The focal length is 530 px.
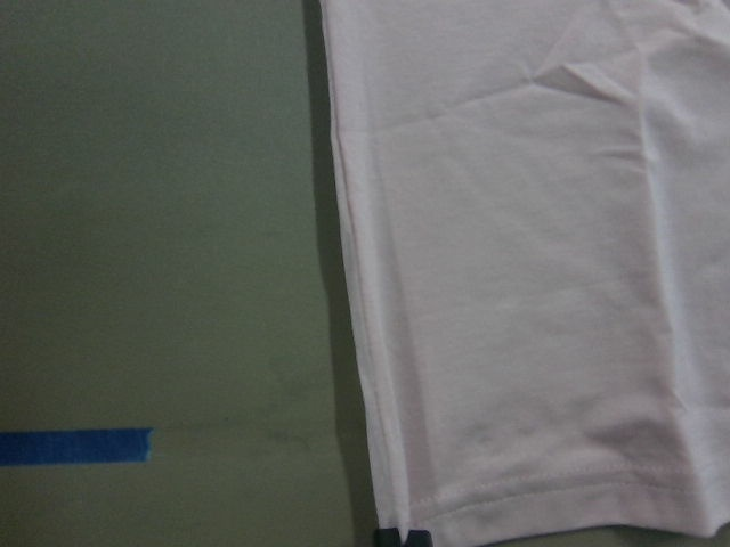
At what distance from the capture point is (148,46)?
182 mm

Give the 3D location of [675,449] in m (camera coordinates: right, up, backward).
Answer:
(0.110, -0.062, -0.188)

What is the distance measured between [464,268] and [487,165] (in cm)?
3.8

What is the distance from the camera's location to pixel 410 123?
0.192 metres

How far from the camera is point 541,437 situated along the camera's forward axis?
0.613 feet

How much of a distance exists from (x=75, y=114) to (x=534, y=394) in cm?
18.6

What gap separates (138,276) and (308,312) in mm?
58

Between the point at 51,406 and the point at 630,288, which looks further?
the point at 630,288

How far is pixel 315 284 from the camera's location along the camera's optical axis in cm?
18.1

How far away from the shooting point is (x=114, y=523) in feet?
0.566

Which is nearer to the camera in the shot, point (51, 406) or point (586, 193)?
point (51, 406)

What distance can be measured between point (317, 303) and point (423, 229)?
46 mm

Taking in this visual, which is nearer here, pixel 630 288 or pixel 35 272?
pixel 35 272

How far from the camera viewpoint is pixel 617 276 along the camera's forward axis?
19.6 centimetres

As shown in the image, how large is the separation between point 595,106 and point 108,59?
174 millimetres

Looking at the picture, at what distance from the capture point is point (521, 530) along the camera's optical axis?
0.599ft

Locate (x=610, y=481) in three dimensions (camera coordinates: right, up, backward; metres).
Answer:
(0.087, -0.073, -0.188)

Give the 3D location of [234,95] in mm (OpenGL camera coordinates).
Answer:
(-45, 63, -183)

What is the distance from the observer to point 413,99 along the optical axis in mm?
193

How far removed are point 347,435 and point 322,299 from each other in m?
0.047

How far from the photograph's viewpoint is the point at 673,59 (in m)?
0.202
